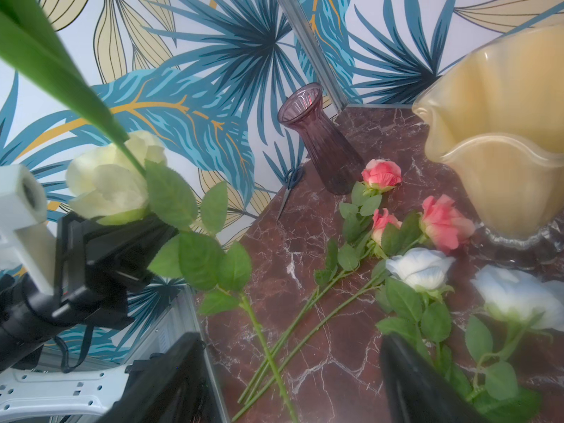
If the photo is flipped horizontally, on which side of the marble would the white rose @ (x=519, y=297) appear: right or left?
left
Answer true or false: the marble is to the left of the white rose @ (x=519, y=297).
true
Judging sizes from this photo as if everything were the same distance away, would you overestimate or underestimate the size of the cream-yellow vase relative to the marble?
overestimate
Are both of these false from the camera's view: 'the cream-yellow vase is right of the gripper' and 'the gripper is left of the cream-yellow vase'?
no
Where should a robot be, right or left of the cream-yellow vase, to push it away from the side edge of the picture it's nearest?
right
